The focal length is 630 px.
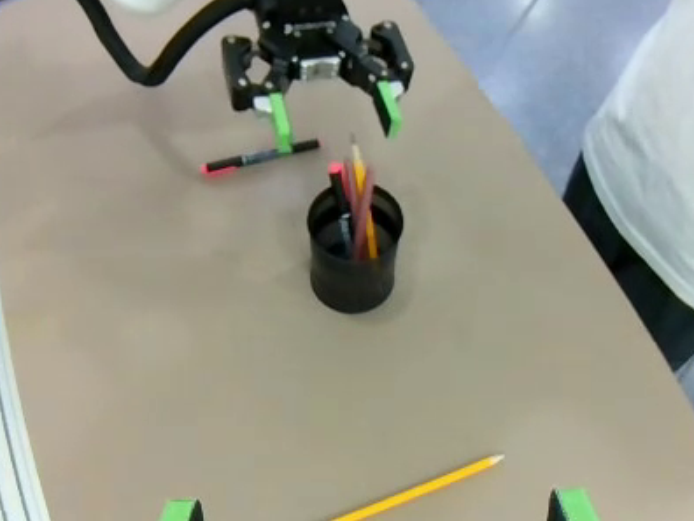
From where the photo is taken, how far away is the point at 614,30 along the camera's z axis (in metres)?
2.342

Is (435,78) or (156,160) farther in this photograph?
(435,78)

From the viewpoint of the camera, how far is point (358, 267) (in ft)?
1.746

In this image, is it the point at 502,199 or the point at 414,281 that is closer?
the point at 414,281

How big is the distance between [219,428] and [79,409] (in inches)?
5.45

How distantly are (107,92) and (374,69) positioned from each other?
1.372 ft

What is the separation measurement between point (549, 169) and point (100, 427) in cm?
170.1

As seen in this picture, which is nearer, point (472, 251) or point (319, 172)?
point (472, 251)

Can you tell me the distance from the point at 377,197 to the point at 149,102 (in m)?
0.355

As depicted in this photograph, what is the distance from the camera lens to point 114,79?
767 millimetres

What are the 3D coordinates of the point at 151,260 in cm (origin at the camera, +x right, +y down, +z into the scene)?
(-20.0, -0.3, 63.2)

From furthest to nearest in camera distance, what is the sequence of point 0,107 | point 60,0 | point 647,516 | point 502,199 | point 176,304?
point 60,0
point 0,107
point 502,199
point 176,304
point 647,516

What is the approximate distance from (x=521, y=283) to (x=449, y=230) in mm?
92

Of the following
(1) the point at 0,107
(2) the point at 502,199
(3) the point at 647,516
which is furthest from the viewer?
(1) the point at 0,107

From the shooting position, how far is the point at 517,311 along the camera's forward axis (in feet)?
1.992

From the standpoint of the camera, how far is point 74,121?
731 millimetres

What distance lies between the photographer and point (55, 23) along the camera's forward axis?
0.834 m

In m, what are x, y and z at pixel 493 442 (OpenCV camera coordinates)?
(0.130, 0.161, 0.540)

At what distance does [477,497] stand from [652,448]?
0.181 metres

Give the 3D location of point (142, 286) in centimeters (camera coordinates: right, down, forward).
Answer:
(-20.5, 2.4, 61.7)

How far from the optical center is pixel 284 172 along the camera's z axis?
688 millimetres

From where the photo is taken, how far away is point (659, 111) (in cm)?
67.2

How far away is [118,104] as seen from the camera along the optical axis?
2.443ft
